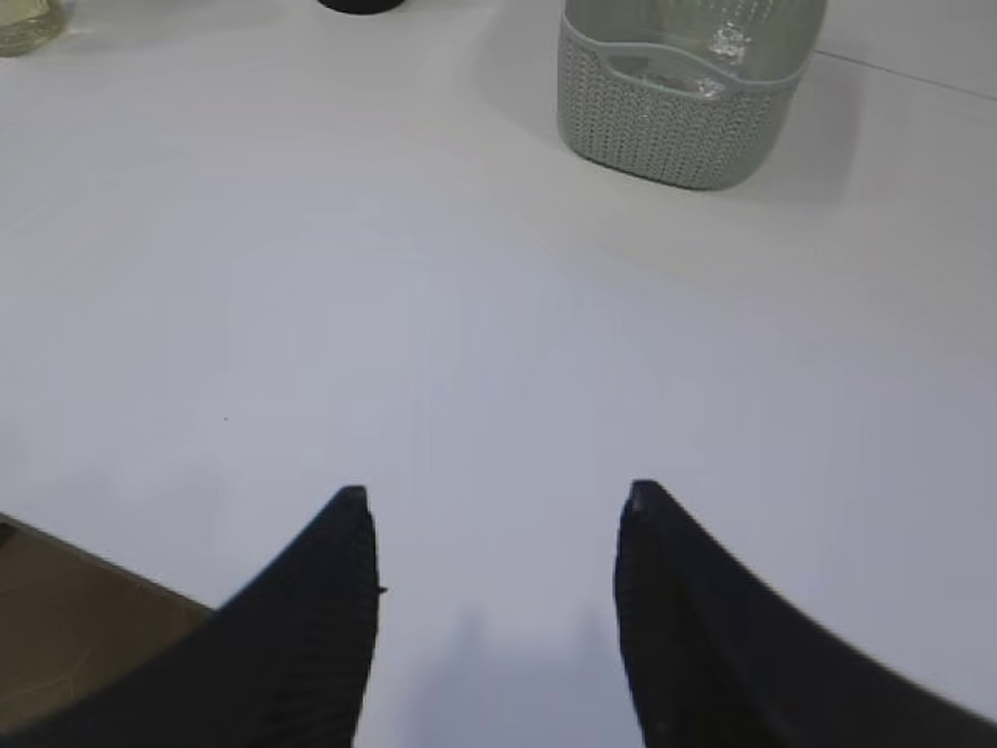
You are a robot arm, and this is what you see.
remaining TCP advance to the basket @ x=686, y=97? Measure in metres. Answer in JSON.
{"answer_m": 0.363}
how much left or right till im lined up with the basket
Measure in metres. Answer in JSON. Positive means right.
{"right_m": 0.118}
In the wrist cam view, is the basket up or down from where the gripper points, and by how much? Measure in metres. Answer in JSON. Count up as positive.
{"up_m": 0.019}
